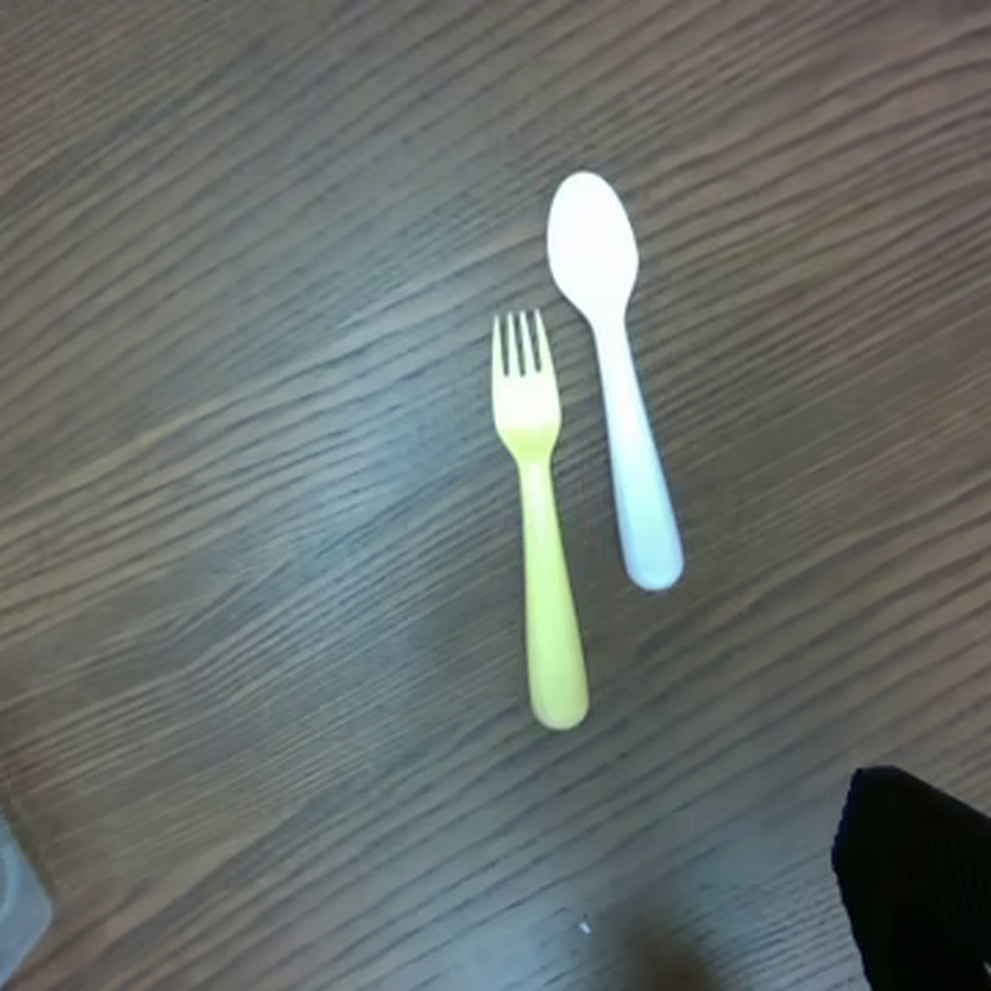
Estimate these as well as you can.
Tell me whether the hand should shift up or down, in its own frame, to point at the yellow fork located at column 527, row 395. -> down
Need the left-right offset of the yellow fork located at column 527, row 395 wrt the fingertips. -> right by 4.8 cm
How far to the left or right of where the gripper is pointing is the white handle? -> right by 9.1 cm
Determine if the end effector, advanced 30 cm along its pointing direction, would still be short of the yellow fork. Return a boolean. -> false
